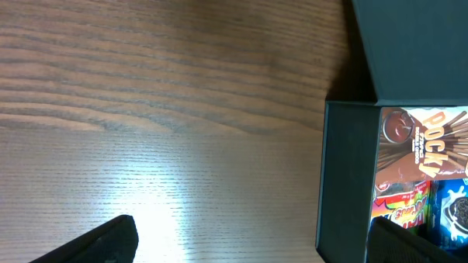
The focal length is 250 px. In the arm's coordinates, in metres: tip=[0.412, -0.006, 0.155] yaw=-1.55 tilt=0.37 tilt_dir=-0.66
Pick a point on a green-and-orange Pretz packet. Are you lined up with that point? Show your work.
Green-and-orange Pretz packet: at (400, 201)
Where the gripper would land: (210, 146)
Gap right in the image ≈ 0.199 m
Gap up in the image ≈ -0.059 m
Image right, in the arm's axes = (cos(yaw), sin(yaw)) = (cos(-1.55), sin(-1.55)) = (0.021, -1.000)
Image up, in the arm's axes = (-sin(yaw), cos(yaw)) = (1.000, 0.021)
Move = gap right × image right + gap up × image up = 0.199 × (0.021, -1.000) + (-0.059) × (1.000, 0.021) = (-0.055, -0.200) m
Goal = tip + move = (0.412, -0.006) + (-0.055, -0.200) = (0.357, -0.206) m
Length of the move = √((-0.055)² + (-0.200)²) = 0.207 m
Lined up (within 0.02 m)? 0.207 ≥ 0.02, so no
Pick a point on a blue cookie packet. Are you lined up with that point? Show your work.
Blue cookie packet: at (452, 192)
Where the gripper would land: (210, 146)
Gap right in the image ≈ 0.265 m
Gap up in the image ≈ -0.054 m
Image right, in the arm's axes = (cos(yaw), sin(yaw)) = (cos(-1.55), sin(-1.55)) = (0.021, -1.000)
Image up, in the arm's axes = (-sin(yaw), cos(yaw)) = (1.000, 0.021)
Move = gap right × image right + gap up × image up = 0.265 × (0.021, -1.000) + (-0.054) × (1.000, 0.021) = (-0.048, -0.266) m
Goal = tip + move = (0.412, -0.006) + (-0.048, -0.266) = (0.364, -0.272) m
Length of the move = √((-0.048)² + (-0.266)²) = 0.270 m
Lined up (within 0.02 m)? 0.270 ≥ 0.02, so no
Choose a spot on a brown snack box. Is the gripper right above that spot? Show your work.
Brown snack box: at (431, 150)
Where the gripper would land: (210, 146)
Gap right in the image ≈ 0.207 m
Gap up in the image ≈ 0.001 m
Image right, in the arm's axes = (cos(yaw), sin(yaw)) = (cos(-1.55), sin(-1.55)) = (0.021, -1.000)
Image up, in the arm's axes = (-sin(yaw), cos(yaw)) = (1.000, 0.021)
Move = gap right × image right + gap up × image up = 0.207 × (0.021, -1.000) + 0.001 × (1.000, 0.021) = (0.005, -0.207) m
Goal = tip + move = (0.412, -0.006) + (0.005, -0.207) = (0.417, -0.213) m
Length of the move = √(0.005² + (-0.207)²) = 0.207 m
Lined up (within 0.02 m)? 0.207 ≥ 0.02, so no
